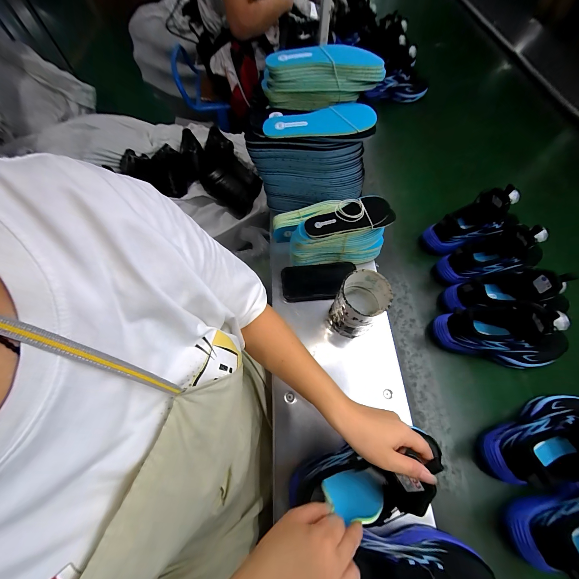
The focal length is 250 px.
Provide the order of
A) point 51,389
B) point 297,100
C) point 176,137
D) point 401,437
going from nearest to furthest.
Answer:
point 51,389
point 401,437
point 297,100
point 176,137

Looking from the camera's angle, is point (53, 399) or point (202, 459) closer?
point (53, 399)

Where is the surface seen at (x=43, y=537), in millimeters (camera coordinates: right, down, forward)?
(-135, 136, 135)

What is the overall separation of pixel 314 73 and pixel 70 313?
50.0 centimetres

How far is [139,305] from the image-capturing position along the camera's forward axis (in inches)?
6.87

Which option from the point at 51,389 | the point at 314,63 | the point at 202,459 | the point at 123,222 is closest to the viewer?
the point at 51,389

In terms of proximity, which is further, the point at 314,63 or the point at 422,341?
the point at 422,341

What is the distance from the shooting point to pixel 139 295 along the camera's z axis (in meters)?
0.173

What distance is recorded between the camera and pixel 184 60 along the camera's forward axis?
1138mm

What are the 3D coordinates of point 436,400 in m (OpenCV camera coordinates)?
(0.269, 0.203, 0.447)

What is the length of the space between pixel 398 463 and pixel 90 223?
359 millimetres

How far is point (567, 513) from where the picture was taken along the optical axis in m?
0.327

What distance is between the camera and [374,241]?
1.664ft

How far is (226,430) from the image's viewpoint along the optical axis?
0.230m

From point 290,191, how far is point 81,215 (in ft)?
1.535

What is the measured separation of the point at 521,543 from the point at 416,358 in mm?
271

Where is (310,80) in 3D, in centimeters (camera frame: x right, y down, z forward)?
(3.7, -36.5, 43.0)

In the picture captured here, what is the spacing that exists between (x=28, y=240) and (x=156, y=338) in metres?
0.095

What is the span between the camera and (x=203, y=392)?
0.208m

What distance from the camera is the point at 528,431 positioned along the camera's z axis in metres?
0.374

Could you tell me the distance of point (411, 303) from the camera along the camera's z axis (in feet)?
1.751

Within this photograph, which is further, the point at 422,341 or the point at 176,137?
the point at 176,137

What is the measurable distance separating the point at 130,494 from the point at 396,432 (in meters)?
0.253
